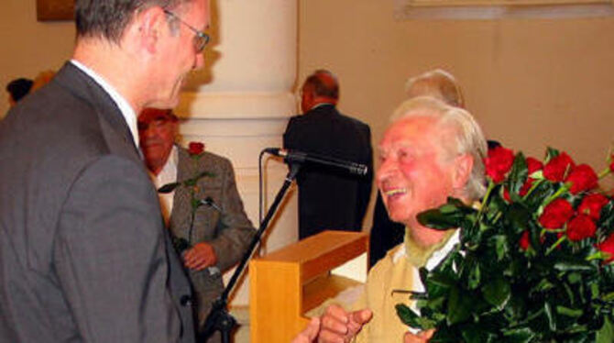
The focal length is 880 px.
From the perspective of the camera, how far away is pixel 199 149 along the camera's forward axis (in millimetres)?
3805

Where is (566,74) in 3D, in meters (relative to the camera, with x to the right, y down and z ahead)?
(2.35, -0.87, 7.99)

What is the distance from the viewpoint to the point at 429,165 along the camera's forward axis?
2635 mm

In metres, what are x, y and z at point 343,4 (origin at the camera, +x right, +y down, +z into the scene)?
(0.34, -1.59, 8.40)

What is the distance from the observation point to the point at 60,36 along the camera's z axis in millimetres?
9070

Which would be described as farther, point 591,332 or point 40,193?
point 591,332

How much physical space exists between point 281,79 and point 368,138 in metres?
2.00

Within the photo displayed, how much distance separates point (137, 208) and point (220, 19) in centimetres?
284

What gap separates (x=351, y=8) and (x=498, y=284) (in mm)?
6771

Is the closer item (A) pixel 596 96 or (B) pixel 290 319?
(B) pixel 290 319

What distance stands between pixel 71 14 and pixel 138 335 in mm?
7906

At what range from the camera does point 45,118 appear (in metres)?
1.66

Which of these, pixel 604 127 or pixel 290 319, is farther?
pixel 604 127

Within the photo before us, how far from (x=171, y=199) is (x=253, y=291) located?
106 centimetres

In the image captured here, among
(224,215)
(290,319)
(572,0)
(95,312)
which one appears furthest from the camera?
(572,0)

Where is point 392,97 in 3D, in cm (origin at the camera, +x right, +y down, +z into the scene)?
(81, -70, 837)

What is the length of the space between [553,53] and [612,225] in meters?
6.32

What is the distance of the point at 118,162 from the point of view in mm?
1573

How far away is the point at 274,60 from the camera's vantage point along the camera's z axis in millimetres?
4383

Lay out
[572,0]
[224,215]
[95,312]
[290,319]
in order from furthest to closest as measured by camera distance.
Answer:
[572,0], [224,215], [290,319], [95,312]

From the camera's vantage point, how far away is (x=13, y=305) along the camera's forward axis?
5.29ft

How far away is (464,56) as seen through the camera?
816 centimetres

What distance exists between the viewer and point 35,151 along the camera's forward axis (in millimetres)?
1610
